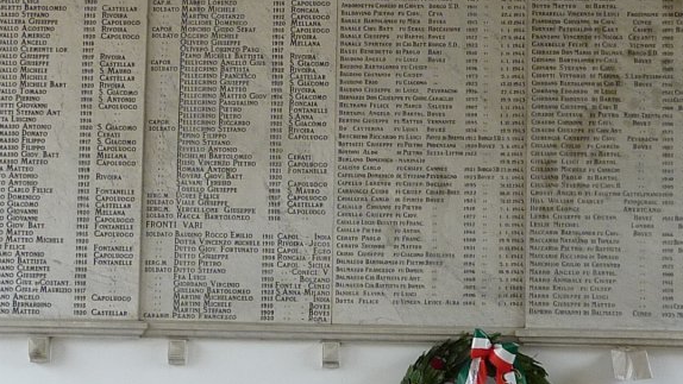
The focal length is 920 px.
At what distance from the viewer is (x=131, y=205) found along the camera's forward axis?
4.10 meters

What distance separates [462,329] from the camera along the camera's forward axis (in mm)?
4069

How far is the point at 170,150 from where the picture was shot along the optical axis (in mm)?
4105

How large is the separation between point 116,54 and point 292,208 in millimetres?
1056

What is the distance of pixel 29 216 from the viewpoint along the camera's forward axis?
4.10 meters

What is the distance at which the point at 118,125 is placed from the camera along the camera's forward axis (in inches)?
161

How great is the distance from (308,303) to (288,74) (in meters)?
1.02

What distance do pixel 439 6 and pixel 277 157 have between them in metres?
0.99

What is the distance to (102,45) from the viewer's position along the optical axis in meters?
4.11

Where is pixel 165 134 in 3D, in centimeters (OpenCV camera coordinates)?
(-79, -26, 411)

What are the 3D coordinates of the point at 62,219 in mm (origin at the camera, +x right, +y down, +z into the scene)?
(-1243, 121, 4102)

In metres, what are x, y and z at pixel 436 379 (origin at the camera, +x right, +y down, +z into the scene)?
(0.40, 0.79, 3.93)

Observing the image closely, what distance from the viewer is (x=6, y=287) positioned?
13.5ft

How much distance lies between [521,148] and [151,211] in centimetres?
167

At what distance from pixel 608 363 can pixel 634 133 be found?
1.01 metres

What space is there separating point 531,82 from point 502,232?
677 mm

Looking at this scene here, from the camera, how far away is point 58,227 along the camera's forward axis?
410 centimetres

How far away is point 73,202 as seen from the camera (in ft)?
13.5
